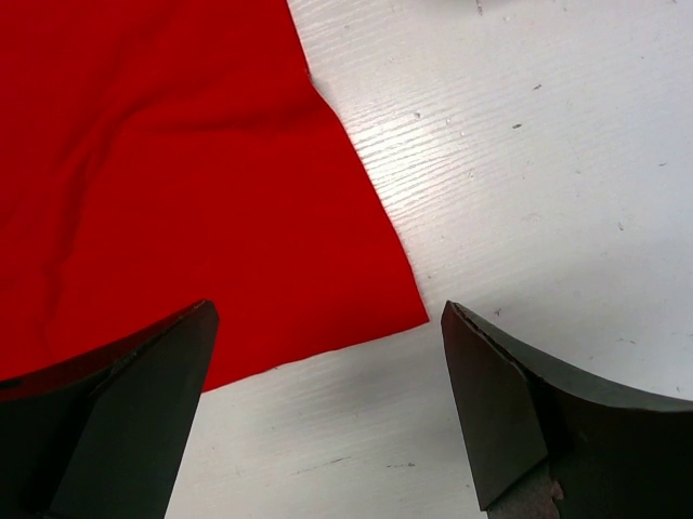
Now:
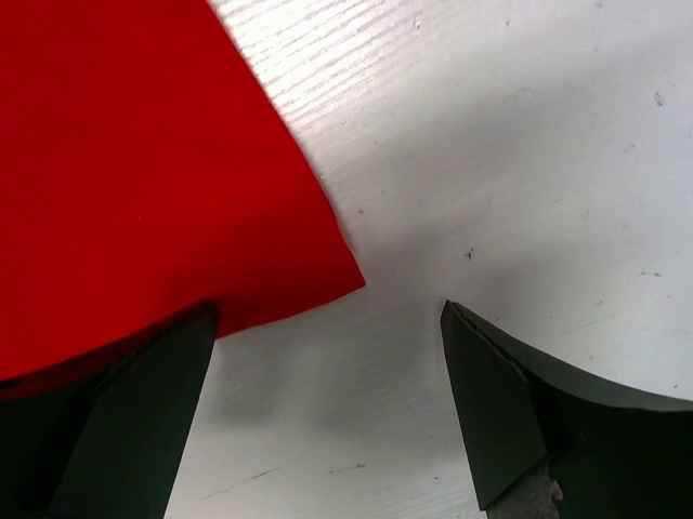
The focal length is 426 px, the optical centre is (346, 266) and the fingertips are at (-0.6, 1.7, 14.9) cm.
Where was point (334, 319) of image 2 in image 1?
[403, 344]
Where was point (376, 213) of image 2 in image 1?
[439, 279]
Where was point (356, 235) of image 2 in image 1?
[425, 291]
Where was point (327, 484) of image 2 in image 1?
[384, 476]
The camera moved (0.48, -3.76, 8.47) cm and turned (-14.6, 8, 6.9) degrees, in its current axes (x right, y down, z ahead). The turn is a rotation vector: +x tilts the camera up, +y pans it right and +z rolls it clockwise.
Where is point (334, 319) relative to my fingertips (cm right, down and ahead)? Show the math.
Same point in image 1: (403, 344)
Lens distortion: small
Corrected for the turn = (403, 344) rotated by (14.6, -8, -6.9) degrees = (345, 231)
Disparity in y = 231 - 319 = -88 px
Pixels from centre = 231 - 266 = -35 px
Depth = (focal length × move down - pixels from centre × move ahead) / disparity = (426 × (-3.76) - (-35) × 8.47) / (-88) = (-1601.76 - (-296.45)) / (-88) = -1305.31 / (-88) = 14.8 cm
Right of the camera = (x - centre x) × depth / focal length = (334 - 346) × 14.8 / 426 = -0.4 cm
Down from the camera = (y - centre y) × depth / focal length = (319 - 266) × 14.8 / 426 = 1.8 cm
Offset = (right, down, depth) - fingertips = (-0.4, 1.8, 14.8) - (-0.6, 1.7, 14.9) = (0.2, 0.1, -0.1) cm
Is that point where the fingertips would close? yes
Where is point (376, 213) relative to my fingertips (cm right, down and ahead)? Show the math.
Same point in image 1: (439, 279)
Lens distortion: small
Corrected for the turn = (439, 279) rotated by (14.6, -8, -6.9) degrees = (374, 162)
Disparity in y = 162 - 213 = -51 px
Pixels from centre = 162 - 266 = -104 px
Depth = (focal length × move down - pixels from centre × move ahead) / disparity = (426 × (-3.76) - (-104) × 8.47) / (-51) = (-1601.76 - (-880.88)) / (-51) = -720.88 / (-51) = 14.1 cm
Right of the camera = (x - centre x) × depth / focal length = (376 - 346) × 14.1 / 426 = 1.0 cm
Down from the camera = (y - centre y) × depth / focal length = (213 - 266) × 14.1 / 426 = -1.8 cm
Offset = (right, down, depth) - fingertips = (1.0, -1.8, 14.1) - (-0.6, 1.7, 14.9) = (1.6, -3.5, -0.8) cm
Is that point where the fingertips would close? no
